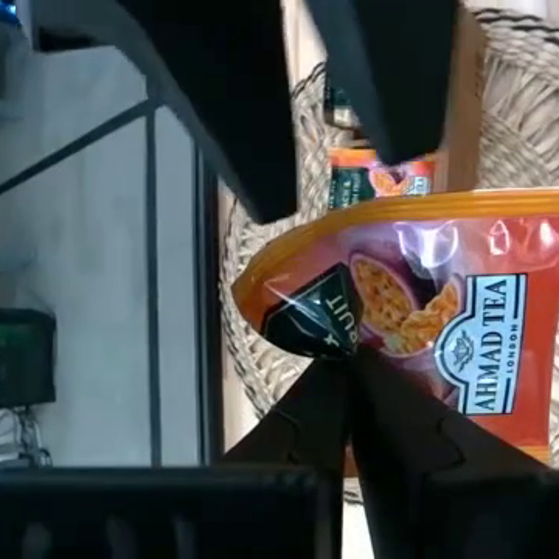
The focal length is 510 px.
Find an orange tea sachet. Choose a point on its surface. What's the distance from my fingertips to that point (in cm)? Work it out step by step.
Where the fingertips would meet: pixel (350, 372), depth ~ 11.0 cm
Orange tea sachet: pixel (423, 278), depth ~ 9.9 cm
Forward = object depth - fingertip depth = 9.9 - 11.0 = -1.1 cm
Right of the fingertips ~ 1.3 cm
Down from the fingertips ~ -2.0 cm
Total distance = sqrt(forward**2 + right**2 + down**2) = sqrt((-1.1)**2 + 1.3**2 + (-2.0)**2) = 2.6 cm
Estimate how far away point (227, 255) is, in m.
0.501
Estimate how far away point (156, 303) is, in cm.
199.8
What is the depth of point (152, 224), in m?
2.039
